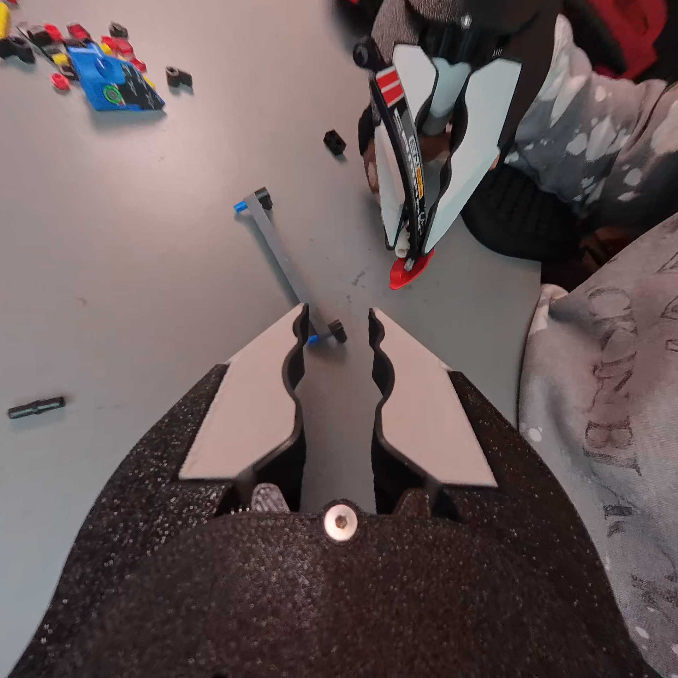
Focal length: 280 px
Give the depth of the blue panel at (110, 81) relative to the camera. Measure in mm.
Somewhere near 157 millimeters.

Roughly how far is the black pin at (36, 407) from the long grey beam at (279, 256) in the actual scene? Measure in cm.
13.1 centimeters

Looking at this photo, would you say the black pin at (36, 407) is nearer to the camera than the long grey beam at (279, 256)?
yes

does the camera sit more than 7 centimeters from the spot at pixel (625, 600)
yes

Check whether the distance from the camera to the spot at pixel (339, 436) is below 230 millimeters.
yes

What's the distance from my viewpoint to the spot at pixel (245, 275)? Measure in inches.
The spot at pixel (245, 275) sits about 6.9 inches away.

